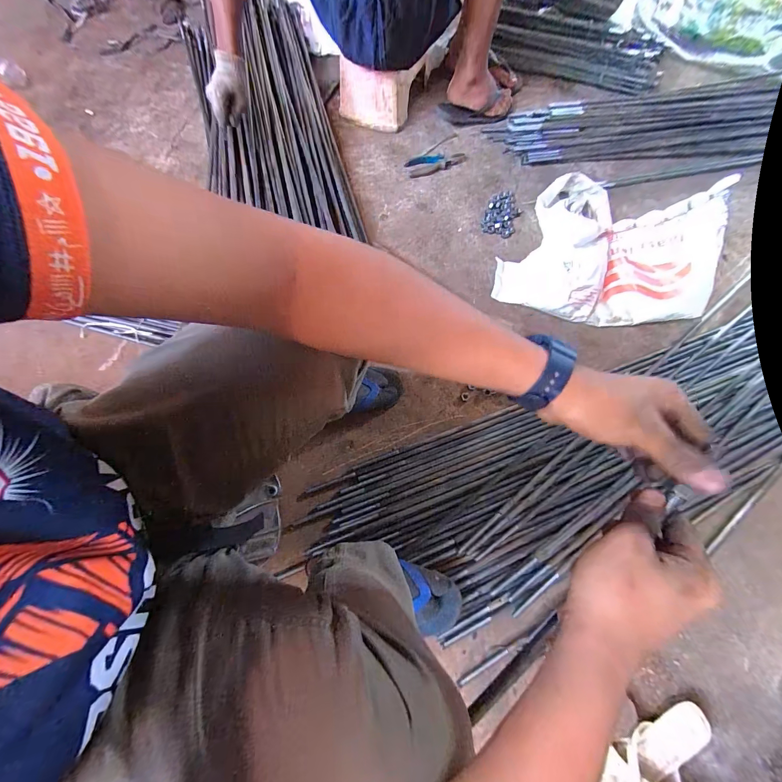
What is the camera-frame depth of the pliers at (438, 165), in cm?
97.0
